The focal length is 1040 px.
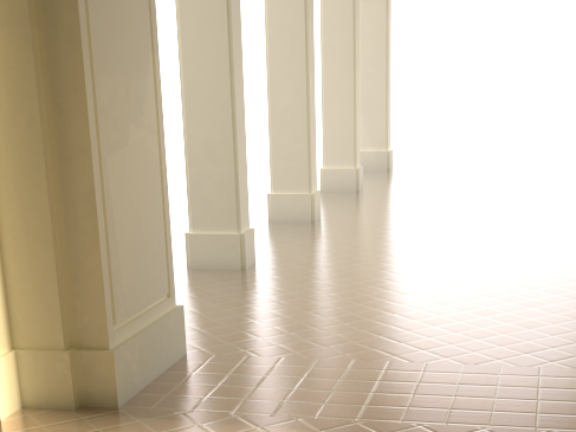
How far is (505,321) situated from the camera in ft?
31.6

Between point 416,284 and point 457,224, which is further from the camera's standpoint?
point 457,224

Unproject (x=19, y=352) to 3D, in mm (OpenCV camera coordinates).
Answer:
(-1921, 958, 7389)

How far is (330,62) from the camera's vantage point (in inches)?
776

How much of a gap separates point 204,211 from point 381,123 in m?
11.5

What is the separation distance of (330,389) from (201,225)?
5.25 metres

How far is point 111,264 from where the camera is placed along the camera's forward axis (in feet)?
24.4

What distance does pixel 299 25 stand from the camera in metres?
15.9

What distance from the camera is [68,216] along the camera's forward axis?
7.29 m

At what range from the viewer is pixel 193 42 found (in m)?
12.3

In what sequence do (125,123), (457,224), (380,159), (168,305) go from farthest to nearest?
1. (380,159)
2. (457,224)
3. (168,305)
4. (125,123)

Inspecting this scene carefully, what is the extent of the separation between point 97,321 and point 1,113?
151 cm

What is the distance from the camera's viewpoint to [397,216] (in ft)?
54.5

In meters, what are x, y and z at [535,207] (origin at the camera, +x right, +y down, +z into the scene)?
(3.99, -0.12, 17.10)

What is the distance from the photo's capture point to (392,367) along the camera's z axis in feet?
26.9

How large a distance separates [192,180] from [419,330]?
4.19 metres

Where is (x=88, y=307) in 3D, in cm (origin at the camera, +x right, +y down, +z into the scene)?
(-141, 63, 735)

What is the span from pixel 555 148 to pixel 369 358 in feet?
68.1

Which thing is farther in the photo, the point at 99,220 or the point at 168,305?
the point at 168,305

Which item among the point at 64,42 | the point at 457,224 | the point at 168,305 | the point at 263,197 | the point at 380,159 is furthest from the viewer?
the point at 380,159

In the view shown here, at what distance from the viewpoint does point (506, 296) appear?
10.7 meters

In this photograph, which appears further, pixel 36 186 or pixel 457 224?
pixel 457 224

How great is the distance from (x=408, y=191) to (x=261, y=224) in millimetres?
4532
